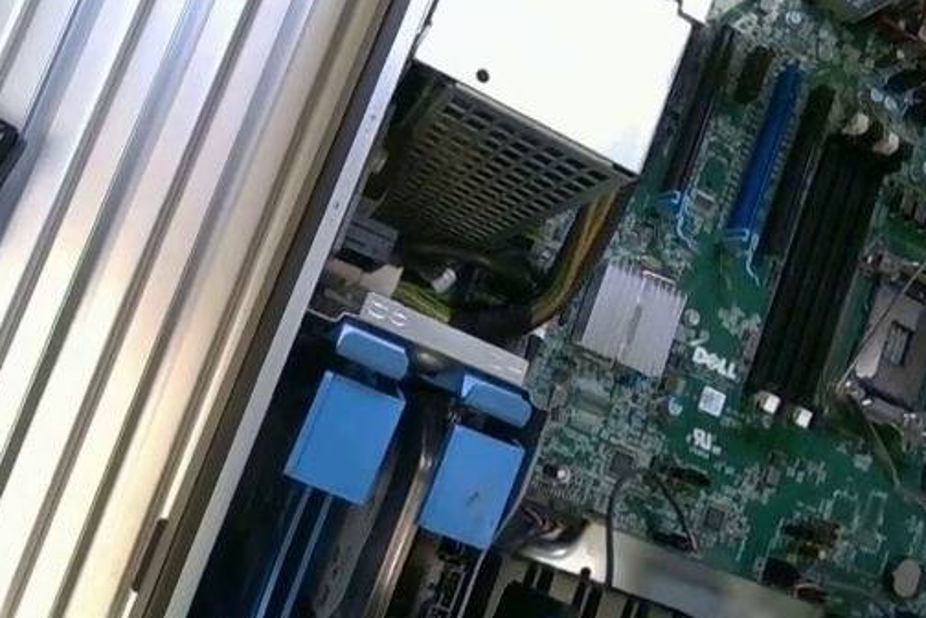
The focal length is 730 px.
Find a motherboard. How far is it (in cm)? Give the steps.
Pixel: (761, 348)
Opposite edges: (720, 567), (911, 37)
Apparent size = √((911 - 720)² + (567 - 37)²) = 563 px
Real size ≈ 28.8 cm
Distance = focal length · real size / apparent size = 730 · 28.8 / 563 = 37.3 cm
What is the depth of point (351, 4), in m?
0.329
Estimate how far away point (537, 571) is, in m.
0.245
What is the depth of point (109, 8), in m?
0.300
